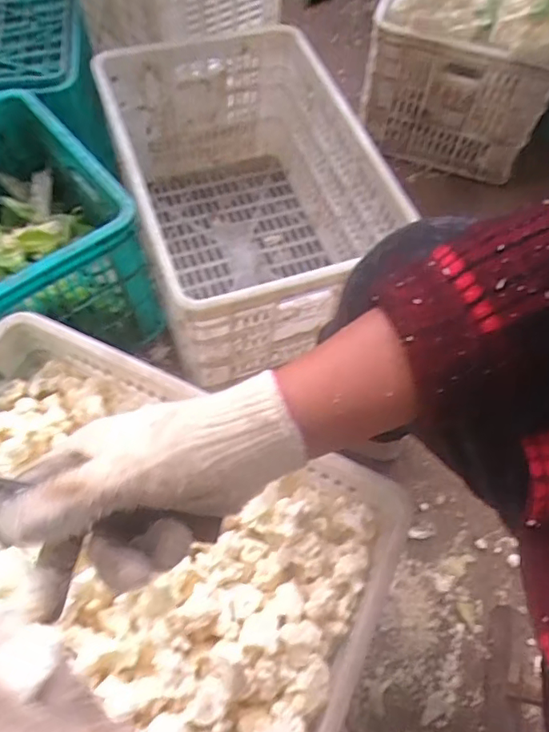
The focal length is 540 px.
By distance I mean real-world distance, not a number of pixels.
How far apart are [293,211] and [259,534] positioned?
28.23 inches

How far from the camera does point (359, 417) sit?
0.302 metres

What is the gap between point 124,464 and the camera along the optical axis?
264mm

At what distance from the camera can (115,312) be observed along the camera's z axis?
0.821 metres

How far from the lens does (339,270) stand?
69.1cm

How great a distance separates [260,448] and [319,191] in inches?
32.37

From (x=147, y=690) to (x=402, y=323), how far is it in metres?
0.415

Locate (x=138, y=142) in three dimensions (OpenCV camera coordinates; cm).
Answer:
(-25.9, -42.2, 102.0)

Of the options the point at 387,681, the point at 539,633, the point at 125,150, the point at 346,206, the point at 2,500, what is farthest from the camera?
the point at 346,206

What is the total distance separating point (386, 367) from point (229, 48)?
884 millimetres

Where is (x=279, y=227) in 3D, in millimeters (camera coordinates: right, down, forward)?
(10, -272, 1055)

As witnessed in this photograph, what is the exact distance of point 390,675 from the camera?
0.702 meters

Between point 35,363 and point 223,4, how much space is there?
786mm

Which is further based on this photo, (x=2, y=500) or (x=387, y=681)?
(x=387, y=681)

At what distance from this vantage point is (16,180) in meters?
0.898

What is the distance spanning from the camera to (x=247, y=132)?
114.2 cm

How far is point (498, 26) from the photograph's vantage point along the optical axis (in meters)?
0.951

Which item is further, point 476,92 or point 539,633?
point 476,92

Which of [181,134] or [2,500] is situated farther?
[181,134]

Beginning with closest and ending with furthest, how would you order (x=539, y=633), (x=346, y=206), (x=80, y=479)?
1. (x=80, y=479)
2. (x=539, y=633)
3. (x=346, y=206)

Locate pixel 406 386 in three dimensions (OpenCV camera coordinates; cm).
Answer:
(7.2, 1.1, 29.3)

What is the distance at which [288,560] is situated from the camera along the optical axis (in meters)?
0.557

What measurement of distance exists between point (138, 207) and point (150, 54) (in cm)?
34.3
